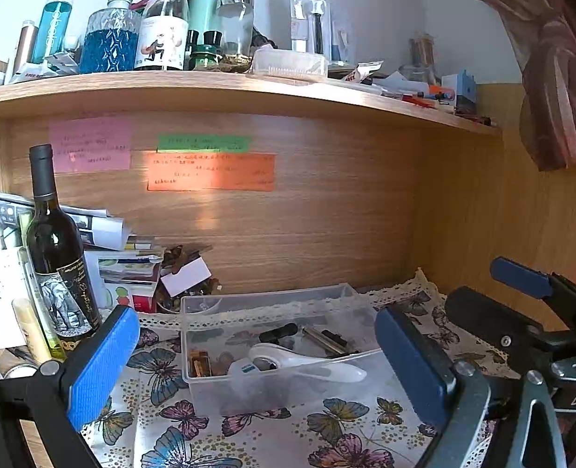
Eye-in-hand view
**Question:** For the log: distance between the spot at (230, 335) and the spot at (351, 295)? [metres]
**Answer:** Approximately 0.195 m

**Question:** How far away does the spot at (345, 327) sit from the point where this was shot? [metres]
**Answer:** Approximately 0.455 m

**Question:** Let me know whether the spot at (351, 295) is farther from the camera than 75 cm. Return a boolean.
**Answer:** False

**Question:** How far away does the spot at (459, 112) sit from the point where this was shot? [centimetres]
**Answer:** Approximately 38.1 cm

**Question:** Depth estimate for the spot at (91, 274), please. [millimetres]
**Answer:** Approximately 293 mm

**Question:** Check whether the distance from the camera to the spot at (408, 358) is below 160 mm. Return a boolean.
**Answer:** True

